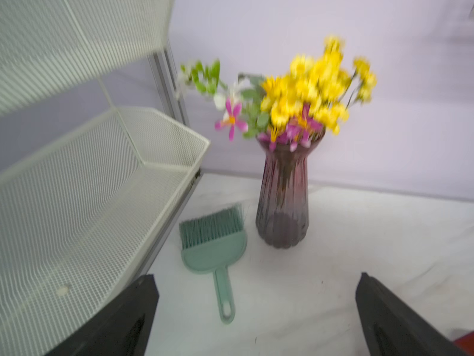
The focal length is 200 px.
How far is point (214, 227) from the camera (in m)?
0.407
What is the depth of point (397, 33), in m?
0.320
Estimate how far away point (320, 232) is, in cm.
40.5
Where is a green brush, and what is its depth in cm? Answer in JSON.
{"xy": [214, 237], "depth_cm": 39.1}
